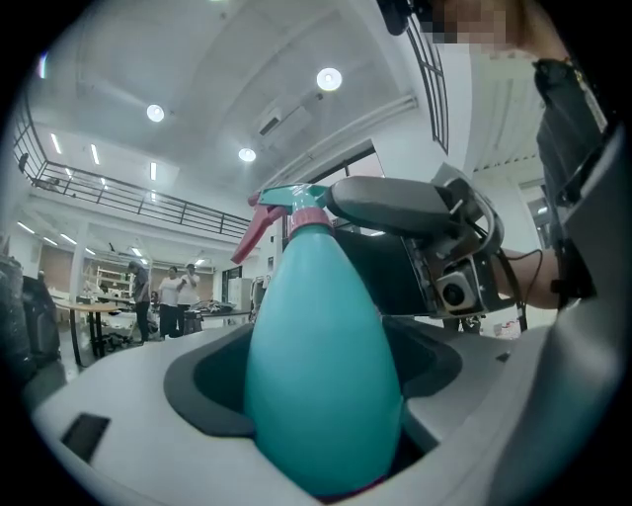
How far is the spot at <306, 284> from me, looking through this camera? (Unit: centimeters) Reply in plain English.
Answer: It's 6.3 cm away.
Tell me the distance from the viewpoint to the spot at <287, 278>. (Unit: centimeters) Reply in plain English.
Answer: Depth: 6.7 cm.
Determine the distance from the spot at <291, 273> to the spot at <342, 273>. (Unit: centimeters) Reply in plain English.
Answer: About 2.3 cm apart.
What's the camera's distance to the spot at <342, 273>? (Unit: centimeters) Reply in plain English.
Answer: About 6.8 cm from the camera.
Say the depth of the spot at <291, 273>. (Unit: centimeters) Reply in plain English.
Answer: That's 6.8 cm.
I'd like the distance from the camera to the spot at <347, 192>. (Unit: centimeters) Reply in plain English.
Answer: I'd say 8.7 cm.
